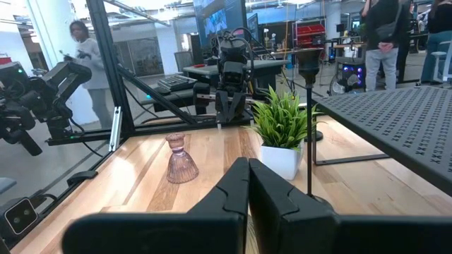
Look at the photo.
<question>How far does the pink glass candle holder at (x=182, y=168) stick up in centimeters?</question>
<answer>about 8.4 centimeters</answer>
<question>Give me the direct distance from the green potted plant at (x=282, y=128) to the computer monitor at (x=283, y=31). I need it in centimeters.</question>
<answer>about 353.2 centimeters</answer>
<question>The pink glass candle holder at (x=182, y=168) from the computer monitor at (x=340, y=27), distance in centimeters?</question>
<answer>about 390.9 centimeters</answer>
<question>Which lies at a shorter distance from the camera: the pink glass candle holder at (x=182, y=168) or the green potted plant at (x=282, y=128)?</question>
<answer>the green potted plant</answer>
